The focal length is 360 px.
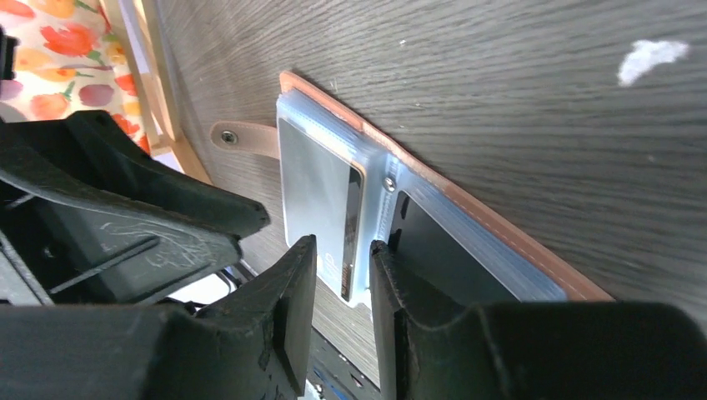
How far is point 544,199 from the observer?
90 mm

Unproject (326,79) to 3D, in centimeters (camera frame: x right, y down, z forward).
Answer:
(-0.9, -5.2, 15.1)

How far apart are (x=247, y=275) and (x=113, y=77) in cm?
25.2

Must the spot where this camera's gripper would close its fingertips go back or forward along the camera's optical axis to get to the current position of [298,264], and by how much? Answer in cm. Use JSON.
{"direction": "back", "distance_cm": 3.9}

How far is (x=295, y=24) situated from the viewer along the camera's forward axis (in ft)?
0.51

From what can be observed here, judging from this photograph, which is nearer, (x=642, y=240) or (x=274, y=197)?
(x=642, y=240)

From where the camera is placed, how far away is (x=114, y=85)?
0.32 m

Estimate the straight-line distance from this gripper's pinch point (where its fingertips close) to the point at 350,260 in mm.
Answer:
16

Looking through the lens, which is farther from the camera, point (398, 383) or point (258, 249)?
point (258, 249)

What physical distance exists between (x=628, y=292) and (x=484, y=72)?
2.44 inches

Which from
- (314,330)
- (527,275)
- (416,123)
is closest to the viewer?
(527,275)

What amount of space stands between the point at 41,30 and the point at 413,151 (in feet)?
1.10

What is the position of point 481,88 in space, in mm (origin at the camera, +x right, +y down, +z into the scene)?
(34, -30, 93)

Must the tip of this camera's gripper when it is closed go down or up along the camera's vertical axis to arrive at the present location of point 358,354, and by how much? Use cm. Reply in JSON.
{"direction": "down", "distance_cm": 8.5}

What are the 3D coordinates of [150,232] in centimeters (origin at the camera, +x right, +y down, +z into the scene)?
(-8.6, 1.2, 15.5)

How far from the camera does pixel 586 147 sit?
0.08m

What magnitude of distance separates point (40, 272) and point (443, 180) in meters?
0.17

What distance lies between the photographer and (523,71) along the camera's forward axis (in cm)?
8.2

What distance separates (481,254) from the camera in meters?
0.10

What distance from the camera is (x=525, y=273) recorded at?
95mm

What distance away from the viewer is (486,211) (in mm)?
105

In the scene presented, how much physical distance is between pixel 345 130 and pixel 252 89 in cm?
11.0

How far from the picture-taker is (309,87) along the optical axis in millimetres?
158

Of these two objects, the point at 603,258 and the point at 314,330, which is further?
the point at 314,330

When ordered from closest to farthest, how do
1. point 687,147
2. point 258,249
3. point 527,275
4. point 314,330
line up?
1. point 687,147
2. point 527,275
3. point 314,330
4. point 258,249

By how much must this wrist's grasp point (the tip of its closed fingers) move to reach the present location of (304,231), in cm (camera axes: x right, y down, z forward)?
(-2.1, -0.4, 4.4)

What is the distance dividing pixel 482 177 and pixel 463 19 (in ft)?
0.14
